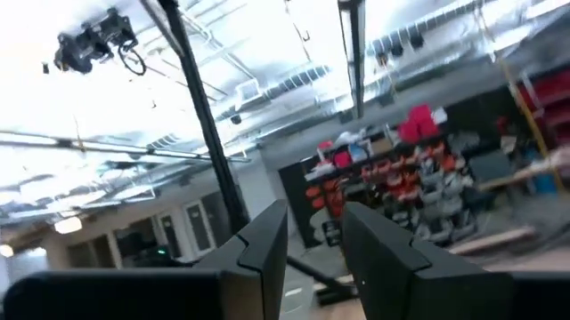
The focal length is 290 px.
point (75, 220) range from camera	4628 millimeters.
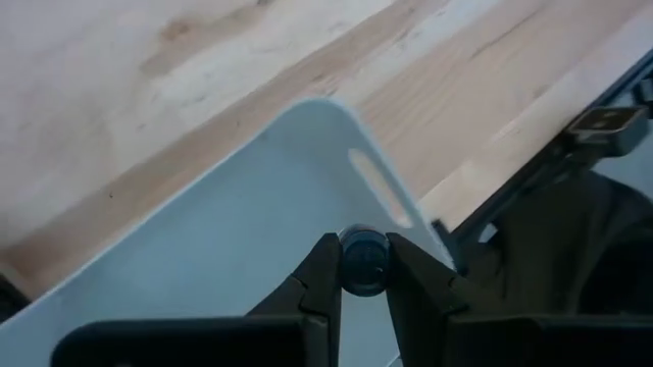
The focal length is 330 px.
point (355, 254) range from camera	93 millimeters.
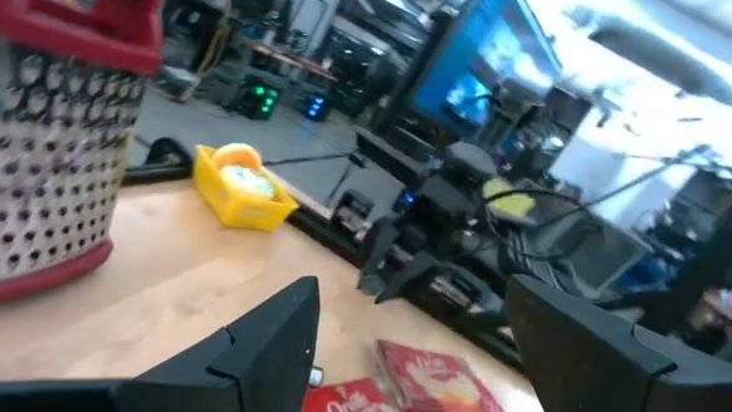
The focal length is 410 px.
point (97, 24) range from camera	317 millimeters.
